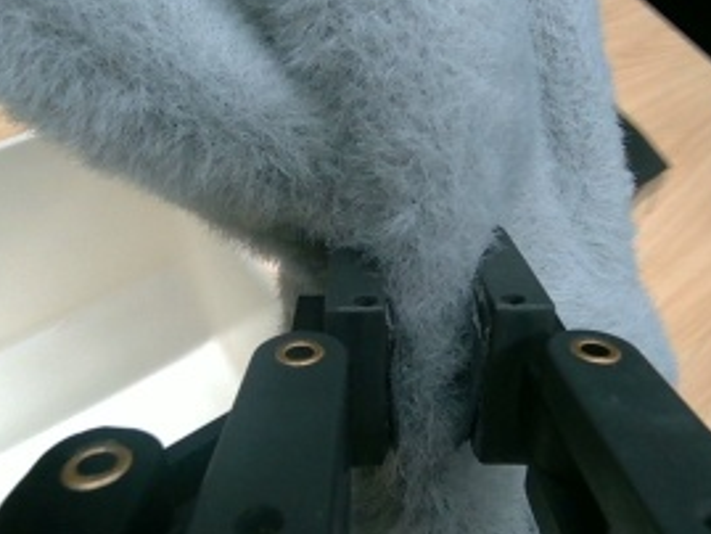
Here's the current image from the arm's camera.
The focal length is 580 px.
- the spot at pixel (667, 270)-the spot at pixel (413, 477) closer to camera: the spot at pixel (413, 477)
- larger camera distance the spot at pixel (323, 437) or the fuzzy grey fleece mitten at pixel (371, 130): the fuzzy grey fleece mitten at pixel (371, 130)
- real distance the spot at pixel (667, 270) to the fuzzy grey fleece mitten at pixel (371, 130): 43.0 cm
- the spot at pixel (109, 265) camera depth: 32.2 cm
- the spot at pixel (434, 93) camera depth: 9.1 cm
